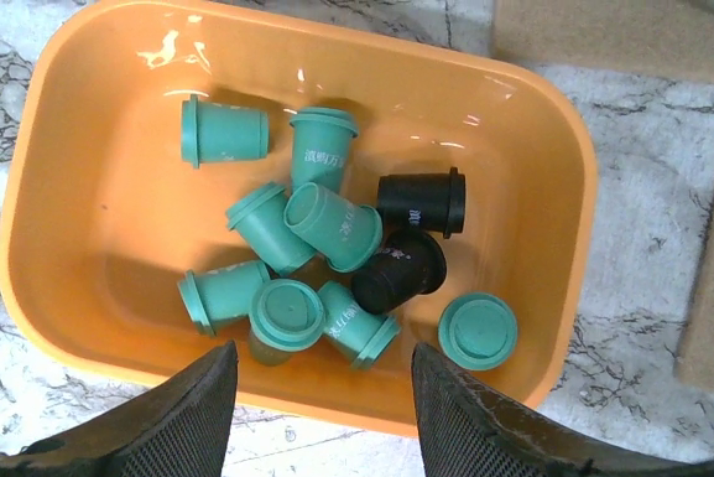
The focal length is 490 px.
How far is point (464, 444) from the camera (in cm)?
8.9
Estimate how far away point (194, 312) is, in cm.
23.2
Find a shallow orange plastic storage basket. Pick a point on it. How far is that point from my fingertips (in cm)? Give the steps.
Where the fingertips would meet: at (313, 359), depth ~ 14.9 cm
Shallow orange plastic storage basket: at (108, 217), depth ~ 26.2 cm
Ahead = object depth - fingertip depth = 26.2 - 14.9 = 11.3 cm
Right of the fingertips ~ -11.5 cm
Down from the fingertips ~ -6.3 cm
Straight-line distance = sqrt(ahead**2 + right**2 + down**2) = sqrt(11.3**2 + (-11.5)**2 + (-6.3)**2) = 17.3 cm
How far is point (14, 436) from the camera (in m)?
0.266
